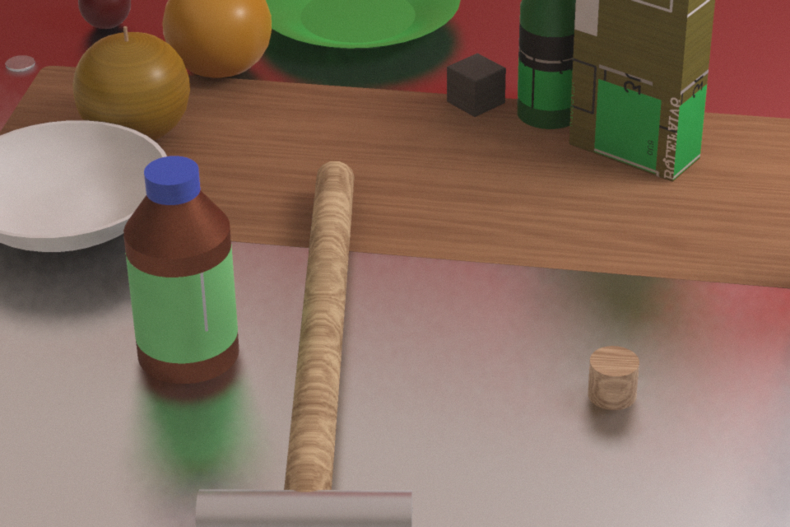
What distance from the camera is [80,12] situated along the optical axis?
1.46 m

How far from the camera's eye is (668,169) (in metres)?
1.24

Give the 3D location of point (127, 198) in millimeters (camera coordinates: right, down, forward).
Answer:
(-175, -42, 1227)

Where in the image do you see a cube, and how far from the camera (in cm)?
(476, 85), 130.3 cm

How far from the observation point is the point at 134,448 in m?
1.03

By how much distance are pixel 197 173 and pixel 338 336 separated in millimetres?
130

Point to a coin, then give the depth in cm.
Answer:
(20, 63), 138.6 cm

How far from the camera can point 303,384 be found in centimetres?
103.8

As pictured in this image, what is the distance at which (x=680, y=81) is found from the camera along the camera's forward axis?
1203mm

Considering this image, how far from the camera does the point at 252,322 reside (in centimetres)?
112.5

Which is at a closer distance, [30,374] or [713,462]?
[713,462]

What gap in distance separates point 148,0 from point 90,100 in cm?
23.9

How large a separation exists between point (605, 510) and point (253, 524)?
186 mm

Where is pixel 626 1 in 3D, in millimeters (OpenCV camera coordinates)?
(148, -168, 1198)

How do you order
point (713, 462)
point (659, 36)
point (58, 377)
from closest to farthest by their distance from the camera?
point (713, 462) < point (58, 377) < point (659, 36)

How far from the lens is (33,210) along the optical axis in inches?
48.05

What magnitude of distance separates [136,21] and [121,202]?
0.26 metres

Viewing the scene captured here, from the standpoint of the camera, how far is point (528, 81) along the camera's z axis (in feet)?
4.23

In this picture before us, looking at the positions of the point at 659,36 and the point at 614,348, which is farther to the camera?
the point at 659,36
